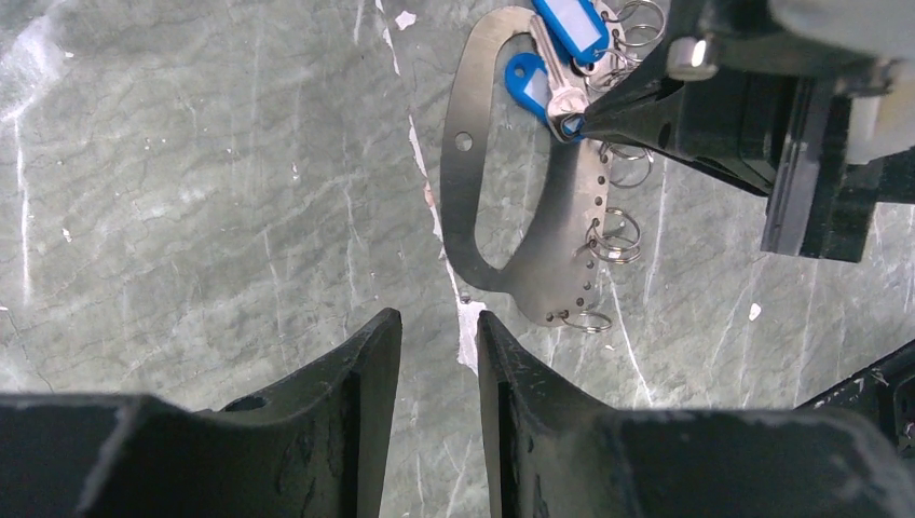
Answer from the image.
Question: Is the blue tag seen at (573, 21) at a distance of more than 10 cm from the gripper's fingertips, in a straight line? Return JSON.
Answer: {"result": true}

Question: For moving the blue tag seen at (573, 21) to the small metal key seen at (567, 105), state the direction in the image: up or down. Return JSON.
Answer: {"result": "down"}

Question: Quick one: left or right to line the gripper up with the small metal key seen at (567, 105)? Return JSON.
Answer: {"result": "right"}

